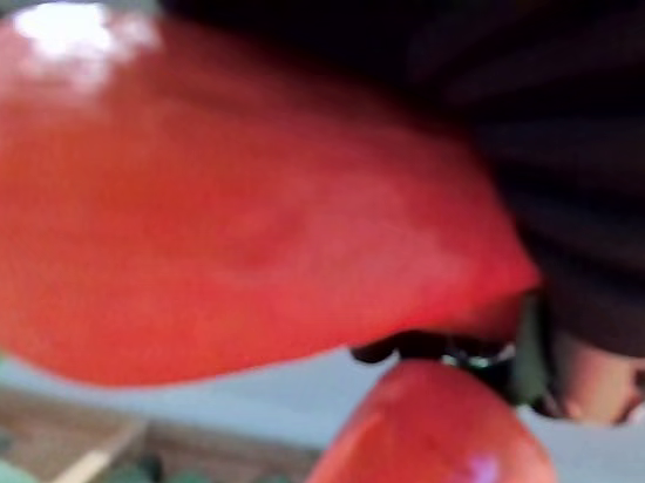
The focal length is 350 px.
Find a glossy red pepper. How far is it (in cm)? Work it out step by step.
Pixel: (226, 211)
Endpoints: (263, 56), (263, 365)
Span in the image = 365 - 56 = 309 px
Actual span ~ 5.9 cm
Depth = focal length * actual span / span in the image = 350 * 5.9 / 309 = 6.7 cm
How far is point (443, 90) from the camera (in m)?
0.073
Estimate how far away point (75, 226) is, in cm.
5.3
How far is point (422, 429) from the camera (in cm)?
9.6
